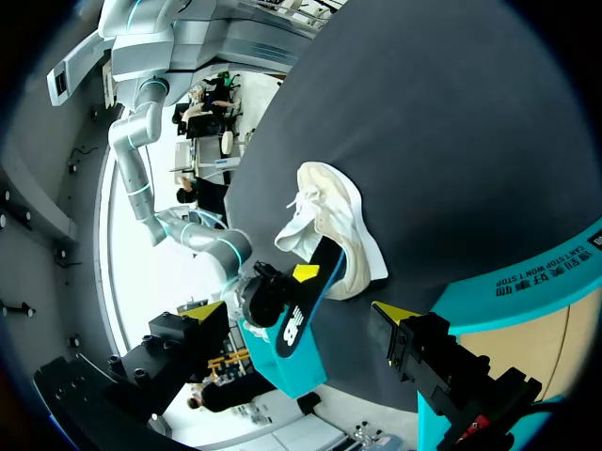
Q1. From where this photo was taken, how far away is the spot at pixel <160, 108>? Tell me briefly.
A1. Somewhere near 0.443 metres.

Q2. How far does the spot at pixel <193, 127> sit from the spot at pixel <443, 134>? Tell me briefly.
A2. Just about 3.460 metres.

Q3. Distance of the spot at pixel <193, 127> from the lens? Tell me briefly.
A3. 2.608 metres.

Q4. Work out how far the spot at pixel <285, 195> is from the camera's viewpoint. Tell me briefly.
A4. About 0.580 metres.

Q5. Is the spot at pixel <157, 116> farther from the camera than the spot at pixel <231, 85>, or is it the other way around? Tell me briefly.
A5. The spot at pixel <231, 85>, it's more distant.

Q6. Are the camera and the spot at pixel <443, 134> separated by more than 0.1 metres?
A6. Yes.

